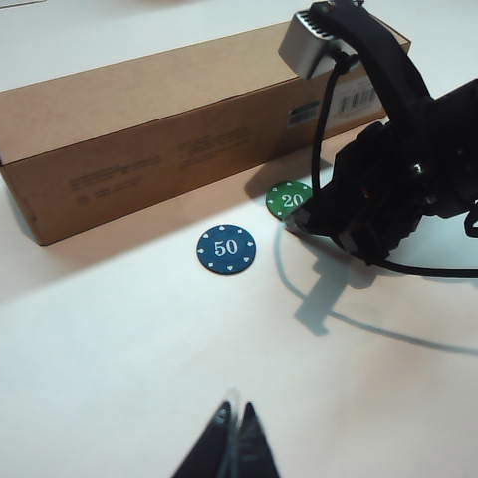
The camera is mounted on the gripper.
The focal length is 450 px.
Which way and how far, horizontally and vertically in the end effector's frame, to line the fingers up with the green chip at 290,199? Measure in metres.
right: 0.015 m / down: 0.052 m
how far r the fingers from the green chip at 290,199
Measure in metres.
approx. 0.239 m
